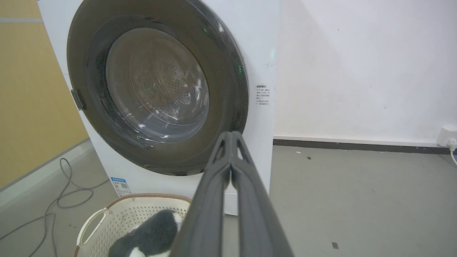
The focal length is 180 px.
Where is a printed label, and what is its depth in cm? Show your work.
Location: (262, 91)
Edge pixels: (262, 85), (262, 105)
Apparent span = 105 - 85 = 20 px
Physical span ≈ 4.7 cm
Distance = focal length · physical span / apparent span = 180 · 4.7 / 20 = 42.3 cm
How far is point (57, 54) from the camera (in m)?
0.48
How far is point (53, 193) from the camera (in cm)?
83.8
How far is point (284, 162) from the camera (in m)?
0.95
